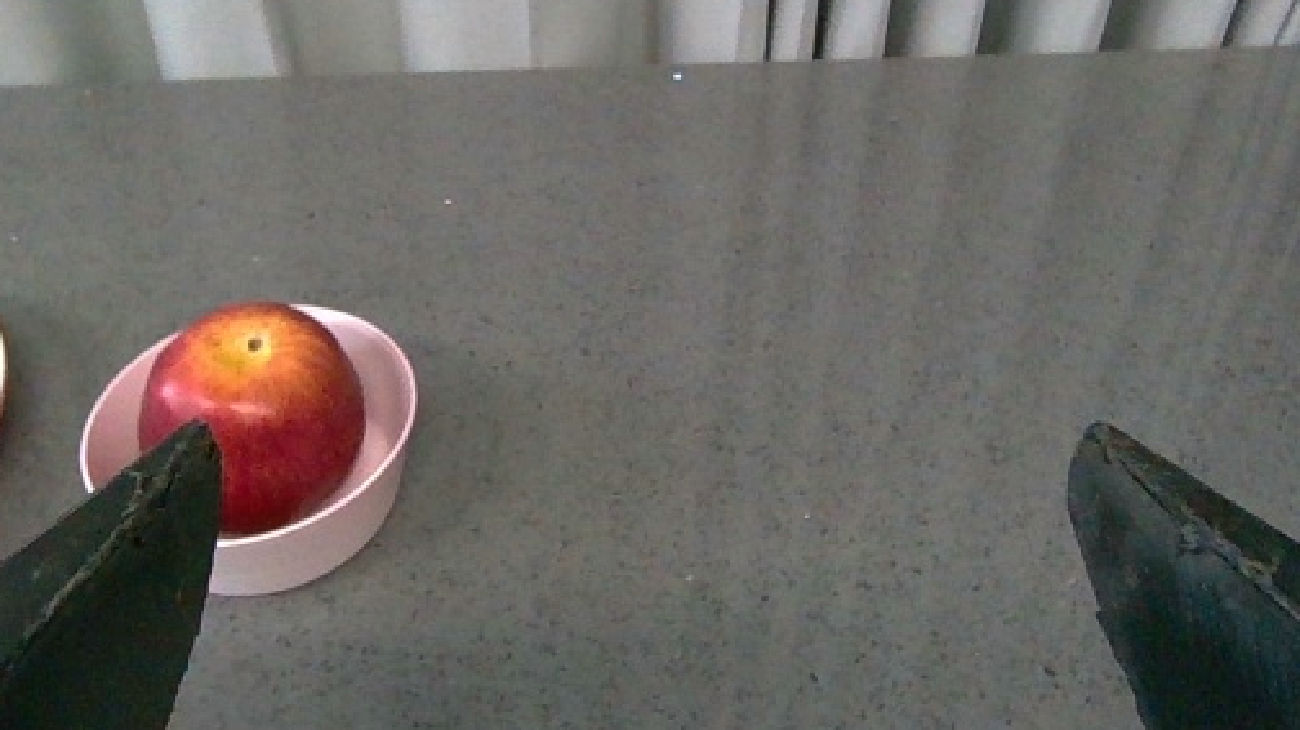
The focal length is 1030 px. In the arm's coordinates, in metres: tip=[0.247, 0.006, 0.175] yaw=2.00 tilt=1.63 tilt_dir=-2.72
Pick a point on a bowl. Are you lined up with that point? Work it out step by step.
Bowl: pixel (282, 558)
Where the gripper would land if it went straight down: below the image
Offset right in the image ~ -0.111 m
Offset up in the image ~ 0.184 m
Image right, in the arm's axes = (cos(yaw), sin(yaw)) = (cos(2.00), sin(2.00)) = (-0.416, 0.909)
Image up, in the arm's axes = (-sin(yaw), cos(yaw)) = (-0.909, -0.416)
Move = offset right * image right + offset up * image up = -0.111 * (-0.416, 0.909) + 0.184 * (-0.909, -0.416) = (-0.121, -0.177) m
New position = tip + move = (0.247, 0.006) + (-0.121, -0.177) = (0.126, -0.171) m
Distance to move = sqrt((-0.121)**2 + (-0.177)**2) = 0.214 m
Lined up (within 0.02 m)? 0.214 >= 0.02, so no
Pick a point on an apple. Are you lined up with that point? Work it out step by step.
Apple: pixel (254, 370)
Where the gripper would land if it went straight down: below the image
Offset right in the image ~ -0.119 m
Offset up in the image ~ 0.215 m
Image right, in the arm's axes = (cos(yaw), sin(yaw)) = (cos(2.00), sin(2.00)) = (-0.416, 0.909)
Image up, in the arm's axes = (-sin(yaw), cos(yaw)) = (-0.909, -0.416)
Move = offset right * image right + offset up * image up = -0.119 * (-0.416, 0.909) + 0.215 * (-0.909, -0.416) = (-0.146, -0.198) m
New position = tip + move = (0.247, 0.006) + (-0.146, -0.198) = (0.101, -0.192) m
Distance to move = sqrt((-0.146)**2 + (-0.198)**2) = 0.246 m
Lined up (within 0.02 m)? 0.246 >= 0.02, so no
